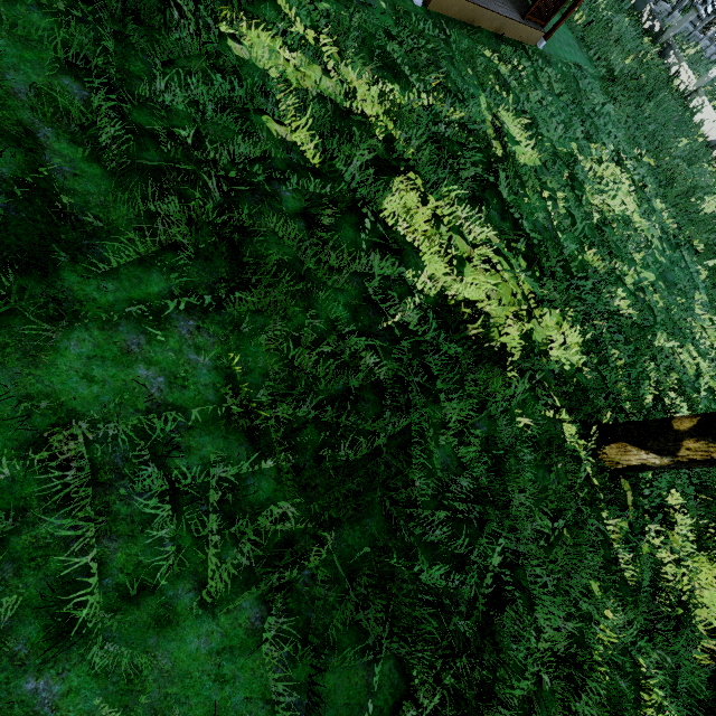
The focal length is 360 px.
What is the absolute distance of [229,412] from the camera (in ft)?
11.0

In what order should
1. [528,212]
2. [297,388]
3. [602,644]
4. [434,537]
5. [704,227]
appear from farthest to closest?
1. [704,227]
2. [528,212]
3. [602,644]
4. [434,537]
5. [297,388]

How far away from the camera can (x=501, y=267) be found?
6.17 m

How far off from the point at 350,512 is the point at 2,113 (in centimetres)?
465

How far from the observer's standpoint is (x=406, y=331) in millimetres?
4750

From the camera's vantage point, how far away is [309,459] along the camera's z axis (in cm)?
358

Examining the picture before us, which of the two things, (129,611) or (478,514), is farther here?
(478,514)

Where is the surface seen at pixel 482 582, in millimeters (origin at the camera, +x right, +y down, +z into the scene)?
(1456, 2619, 4180)

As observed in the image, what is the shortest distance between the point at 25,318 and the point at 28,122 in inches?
74.3

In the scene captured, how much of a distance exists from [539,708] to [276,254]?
235 inches

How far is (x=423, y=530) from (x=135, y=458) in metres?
2.93

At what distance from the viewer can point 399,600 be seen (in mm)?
3557

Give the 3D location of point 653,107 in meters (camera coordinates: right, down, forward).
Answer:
(13.66, -11.55, 16.53)

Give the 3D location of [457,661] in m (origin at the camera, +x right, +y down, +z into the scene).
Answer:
(1.03, 3.16, 3.72)

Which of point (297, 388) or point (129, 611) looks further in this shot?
point (297, 388)

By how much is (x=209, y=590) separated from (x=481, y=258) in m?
5.67

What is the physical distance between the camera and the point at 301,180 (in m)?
4.57

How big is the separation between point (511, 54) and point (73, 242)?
38.2 feet

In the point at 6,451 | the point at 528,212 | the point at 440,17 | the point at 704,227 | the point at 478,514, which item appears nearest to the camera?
the point at 6,451

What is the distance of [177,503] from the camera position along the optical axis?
9.60ft

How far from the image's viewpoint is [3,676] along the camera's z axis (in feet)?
7.27

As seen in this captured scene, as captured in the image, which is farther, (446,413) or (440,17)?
(440,17)

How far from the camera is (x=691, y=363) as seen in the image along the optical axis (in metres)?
9.54
